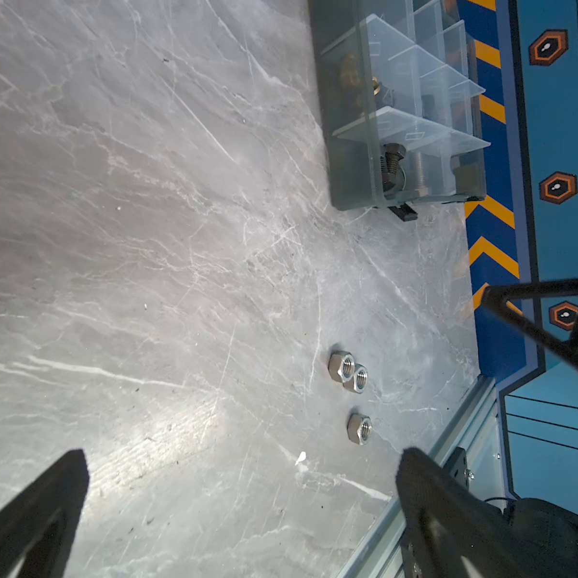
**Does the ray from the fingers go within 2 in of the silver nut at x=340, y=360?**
No.

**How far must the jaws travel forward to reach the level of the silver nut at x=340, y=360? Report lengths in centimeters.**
16.2 cm.

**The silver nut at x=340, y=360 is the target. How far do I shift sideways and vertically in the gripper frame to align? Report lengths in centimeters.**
Right by 8.3 cm and down by 9.5 cm.

